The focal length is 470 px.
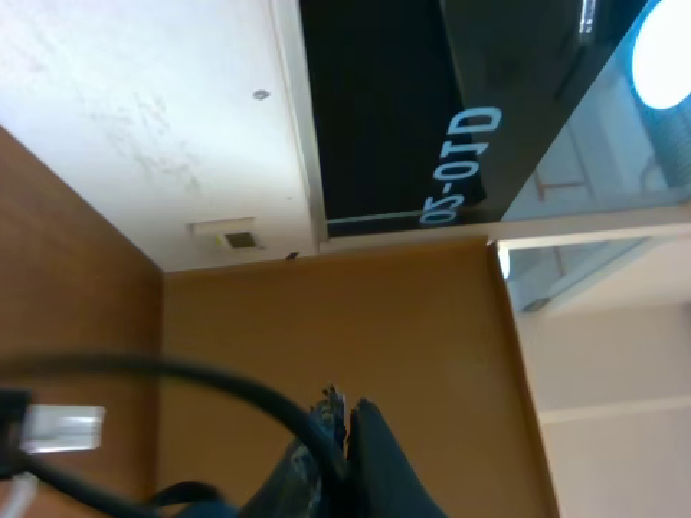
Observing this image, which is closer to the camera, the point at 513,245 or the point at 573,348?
the point at 513,245

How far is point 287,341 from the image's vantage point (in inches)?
41.06

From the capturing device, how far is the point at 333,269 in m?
1.108

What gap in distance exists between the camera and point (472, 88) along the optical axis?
0.702m

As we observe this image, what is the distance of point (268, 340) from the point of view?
1046 mm

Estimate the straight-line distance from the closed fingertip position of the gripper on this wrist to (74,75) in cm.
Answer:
58.6

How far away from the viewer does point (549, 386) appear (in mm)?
1869

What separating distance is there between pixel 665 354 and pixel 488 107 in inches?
66.64

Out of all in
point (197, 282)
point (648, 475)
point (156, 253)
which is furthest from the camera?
point (648, 475)

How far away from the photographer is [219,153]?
0.701 m

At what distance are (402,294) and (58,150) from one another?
2.356 ft

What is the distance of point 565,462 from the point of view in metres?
1.766

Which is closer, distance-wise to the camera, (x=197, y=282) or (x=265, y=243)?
(x=265, y=243)

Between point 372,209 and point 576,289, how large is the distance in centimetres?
109.9

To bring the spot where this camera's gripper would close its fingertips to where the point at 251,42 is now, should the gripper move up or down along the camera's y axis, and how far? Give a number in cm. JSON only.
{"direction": "up", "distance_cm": 27.2}

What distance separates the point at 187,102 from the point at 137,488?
27.61 inches

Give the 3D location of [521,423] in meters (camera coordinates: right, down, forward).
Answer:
(0.364, 0.340, 0.953)

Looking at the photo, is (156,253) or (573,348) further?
(573,348)

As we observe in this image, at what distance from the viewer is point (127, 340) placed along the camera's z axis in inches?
34.99

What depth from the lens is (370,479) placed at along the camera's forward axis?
0.211 feet

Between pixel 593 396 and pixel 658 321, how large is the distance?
44.2 centimetres

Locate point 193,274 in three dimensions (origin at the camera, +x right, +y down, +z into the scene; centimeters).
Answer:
(-35.9, 3.6, 111.1)

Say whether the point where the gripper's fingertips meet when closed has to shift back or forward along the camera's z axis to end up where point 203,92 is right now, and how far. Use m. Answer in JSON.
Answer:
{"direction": "forward", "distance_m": 0.483}

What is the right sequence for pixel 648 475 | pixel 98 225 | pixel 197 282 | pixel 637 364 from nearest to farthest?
pixel 98 225, pixel 197 282, pixel 648 475, pixel 637 364

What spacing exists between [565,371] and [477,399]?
111.0cm

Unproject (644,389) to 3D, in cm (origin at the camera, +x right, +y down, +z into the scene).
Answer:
(119.9, 52.3, 183.7)

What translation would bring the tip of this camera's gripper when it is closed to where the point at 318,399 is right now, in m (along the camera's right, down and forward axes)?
(-0.057, 0.264, 0.898)
